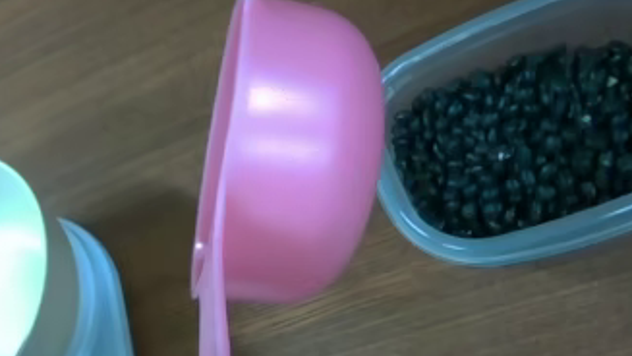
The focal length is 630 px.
Tell me the distance from the viewpoint to the point at x=213, y=10. I need it in mm.
Roughly 478mm
What's the distance to the point at x=49, y=29 from the camera position in mm?
Roughly 519mm
distance the point at x=49, y=29 and the point at x=113, y=8
I need it in mm.
Roughly 64mm
At what distance from the camera does the point at x=563, y=29 appear in mm?
Roughly 338mm
